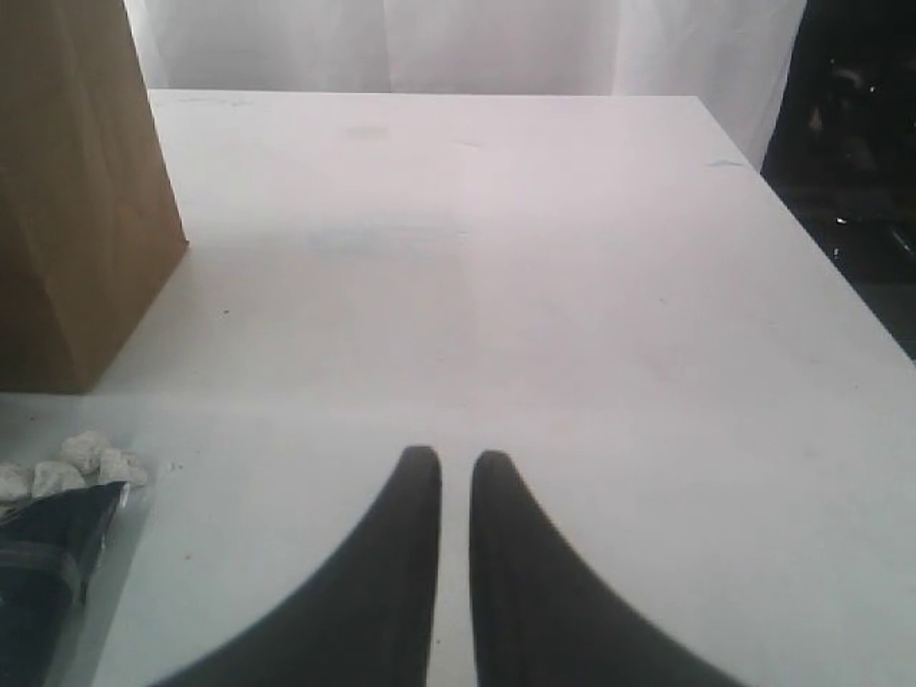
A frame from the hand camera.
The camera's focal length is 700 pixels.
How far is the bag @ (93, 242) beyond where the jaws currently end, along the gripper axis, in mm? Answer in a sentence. Counting only the direction the gripper points, the bag @ (93, 242) is ahead of the jaw tips by 248mm.
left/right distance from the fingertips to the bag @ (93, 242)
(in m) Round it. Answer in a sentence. The sideways correction needed to align the end effector with the bag @ (93, 242) is 0.18m to the left.
